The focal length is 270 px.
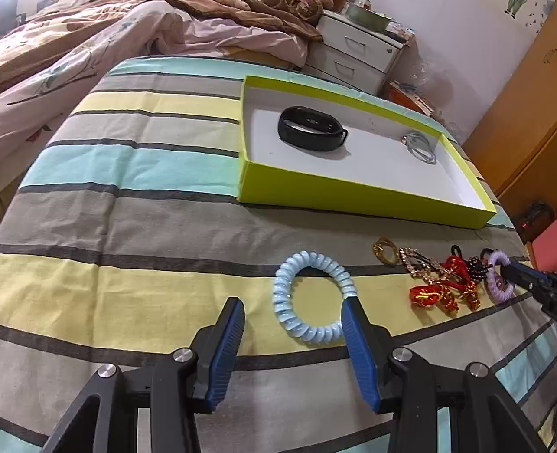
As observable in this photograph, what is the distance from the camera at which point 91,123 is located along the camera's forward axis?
18.6 cm

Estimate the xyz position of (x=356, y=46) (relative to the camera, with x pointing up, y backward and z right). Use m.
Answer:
(0.816, -0.962, 0.335)

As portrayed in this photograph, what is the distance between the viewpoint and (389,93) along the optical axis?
121.1 centimetres

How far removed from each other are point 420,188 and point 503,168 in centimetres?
89.8

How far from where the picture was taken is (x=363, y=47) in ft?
3.116

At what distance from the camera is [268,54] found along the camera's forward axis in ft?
2.899

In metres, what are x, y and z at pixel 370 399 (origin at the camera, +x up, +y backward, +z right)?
(-0.052, -0.064, 0.027)

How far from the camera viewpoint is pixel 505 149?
2.535 ft

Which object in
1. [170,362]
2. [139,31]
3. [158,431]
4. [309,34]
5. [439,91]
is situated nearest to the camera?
[158,431]

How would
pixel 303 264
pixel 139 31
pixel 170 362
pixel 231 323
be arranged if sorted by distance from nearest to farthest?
pixel 170 362
pixel 231 323
pixel 303 264
pixel 139 31

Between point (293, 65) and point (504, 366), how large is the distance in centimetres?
126.0

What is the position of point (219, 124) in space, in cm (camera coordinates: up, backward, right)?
(9.4, -22.8, -5.5)

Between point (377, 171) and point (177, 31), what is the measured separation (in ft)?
2.232

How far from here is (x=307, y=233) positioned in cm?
17.6

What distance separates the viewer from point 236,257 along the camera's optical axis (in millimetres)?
150

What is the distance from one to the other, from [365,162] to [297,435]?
0.237 m

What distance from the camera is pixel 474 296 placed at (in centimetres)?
17.1

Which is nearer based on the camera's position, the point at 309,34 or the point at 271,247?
the point at 271,247

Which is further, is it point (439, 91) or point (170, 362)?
point (439, 91)

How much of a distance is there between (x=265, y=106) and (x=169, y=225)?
179 millimetres

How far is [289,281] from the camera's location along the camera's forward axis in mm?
147

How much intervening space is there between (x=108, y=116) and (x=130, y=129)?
3.8 centimetres

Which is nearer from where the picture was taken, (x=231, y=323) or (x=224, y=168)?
(x=231, y=323)
